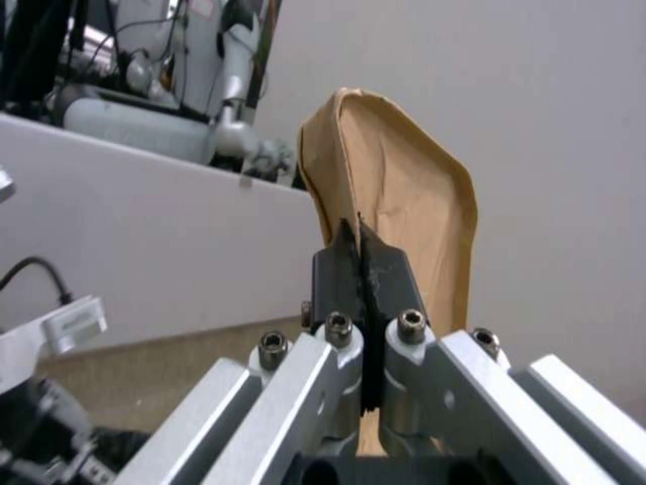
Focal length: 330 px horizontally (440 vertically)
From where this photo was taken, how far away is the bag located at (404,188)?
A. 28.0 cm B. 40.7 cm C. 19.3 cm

C

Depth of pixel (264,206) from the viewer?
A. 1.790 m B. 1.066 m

B

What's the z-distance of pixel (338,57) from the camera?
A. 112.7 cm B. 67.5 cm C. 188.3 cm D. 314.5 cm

C

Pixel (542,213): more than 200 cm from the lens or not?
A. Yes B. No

B

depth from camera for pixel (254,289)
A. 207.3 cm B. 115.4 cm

B

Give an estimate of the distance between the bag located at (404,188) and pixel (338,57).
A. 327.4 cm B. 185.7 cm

B

